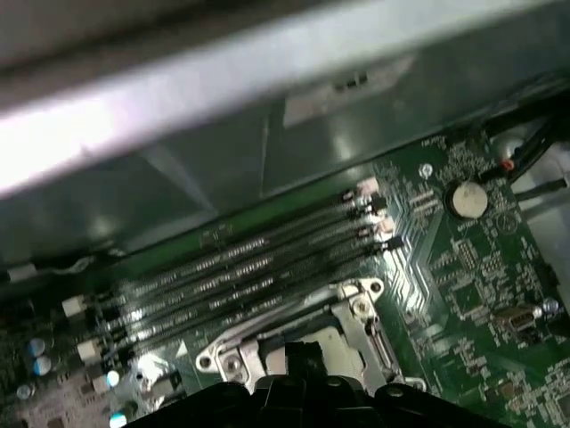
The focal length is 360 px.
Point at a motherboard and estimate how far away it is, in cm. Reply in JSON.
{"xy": [416, 238], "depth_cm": 19.0}
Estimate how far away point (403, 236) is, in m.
0.190
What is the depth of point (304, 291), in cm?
18.0
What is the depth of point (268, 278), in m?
0.180
